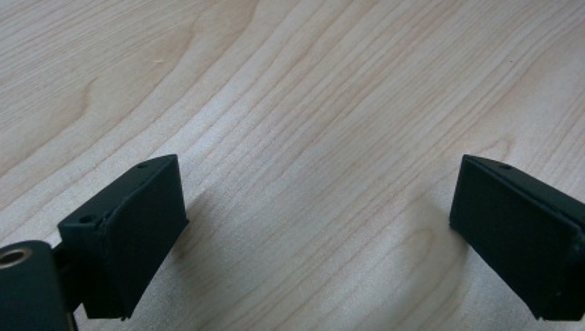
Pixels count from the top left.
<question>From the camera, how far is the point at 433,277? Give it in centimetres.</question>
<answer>8.9 cm</answer>
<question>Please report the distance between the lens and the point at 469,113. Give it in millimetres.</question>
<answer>114 mm</answer>
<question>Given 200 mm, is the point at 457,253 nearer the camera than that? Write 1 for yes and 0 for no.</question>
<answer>1</answer>
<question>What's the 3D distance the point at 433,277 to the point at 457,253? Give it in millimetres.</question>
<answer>11 mm</answer>
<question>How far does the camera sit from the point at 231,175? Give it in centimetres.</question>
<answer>10.3 cm</answer>
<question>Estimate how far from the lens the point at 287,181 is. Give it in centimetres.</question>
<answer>10.2 cm</answer>
